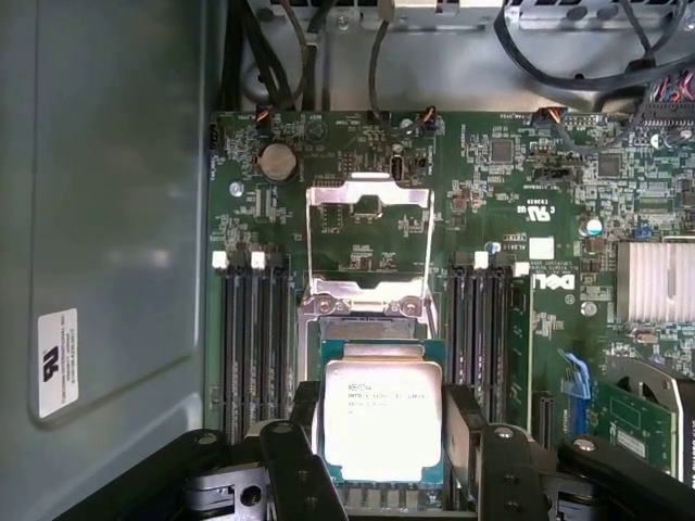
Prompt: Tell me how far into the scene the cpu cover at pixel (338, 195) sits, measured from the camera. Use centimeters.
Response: The depth is 20.5 centimeters.

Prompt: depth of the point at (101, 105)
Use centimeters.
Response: Maybe 14.0 centimeters.

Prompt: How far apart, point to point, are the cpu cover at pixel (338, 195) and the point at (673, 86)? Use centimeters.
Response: Just about 18.9 centimeters.

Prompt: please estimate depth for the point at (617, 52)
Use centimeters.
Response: The depth is 24.6 centimeters.

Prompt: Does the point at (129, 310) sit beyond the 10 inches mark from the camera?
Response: No.

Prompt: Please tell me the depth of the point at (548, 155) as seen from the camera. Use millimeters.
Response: Around 233 millimeters.

